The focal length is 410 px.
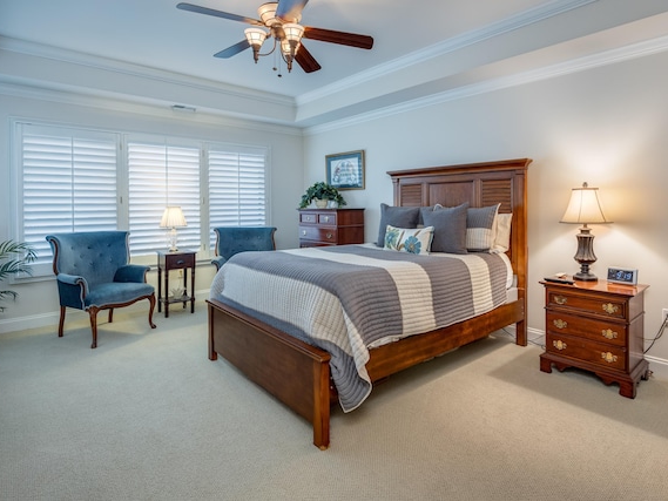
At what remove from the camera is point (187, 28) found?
3.43m

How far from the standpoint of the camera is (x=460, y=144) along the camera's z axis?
423 cm

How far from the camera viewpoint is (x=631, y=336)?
2712 millimetres

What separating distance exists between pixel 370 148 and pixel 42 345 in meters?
4.09

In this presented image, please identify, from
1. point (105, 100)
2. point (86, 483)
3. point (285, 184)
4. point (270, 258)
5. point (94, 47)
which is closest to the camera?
point (86, 483)

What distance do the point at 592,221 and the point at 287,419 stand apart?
8.42 feet

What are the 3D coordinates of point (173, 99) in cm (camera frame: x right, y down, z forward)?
(-181, -171, 464)

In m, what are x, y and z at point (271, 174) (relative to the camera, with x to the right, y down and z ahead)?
(-0.93, -1.14, 6.11)

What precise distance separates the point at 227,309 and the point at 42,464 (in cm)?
139

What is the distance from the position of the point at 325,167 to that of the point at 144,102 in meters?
2.45

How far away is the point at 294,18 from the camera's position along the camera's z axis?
2548 millimetres

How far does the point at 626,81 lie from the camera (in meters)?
3.06

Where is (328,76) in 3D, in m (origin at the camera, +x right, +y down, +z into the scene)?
(-0.06, -1.95, 4.58)

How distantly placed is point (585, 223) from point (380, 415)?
2.08m

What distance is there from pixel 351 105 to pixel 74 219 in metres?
3.34

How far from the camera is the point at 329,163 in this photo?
5.92 m

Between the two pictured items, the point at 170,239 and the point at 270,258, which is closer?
the point at 270,258

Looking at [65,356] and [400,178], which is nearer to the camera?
[65,356]

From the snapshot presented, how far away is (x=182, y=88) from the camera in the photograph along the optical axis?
15.4 feet

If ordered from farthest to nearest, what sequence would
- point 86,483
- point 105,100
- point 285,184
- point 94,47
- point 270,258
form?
point 285,184 → point 105,100 → point 94,47 → point 270,258 → point 86,483

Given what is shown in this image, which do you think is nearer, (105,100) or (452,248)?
(452,248)

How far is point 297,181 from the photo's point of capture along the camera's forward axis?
643cm

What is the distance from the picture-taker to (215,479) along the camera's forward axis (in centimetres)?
190
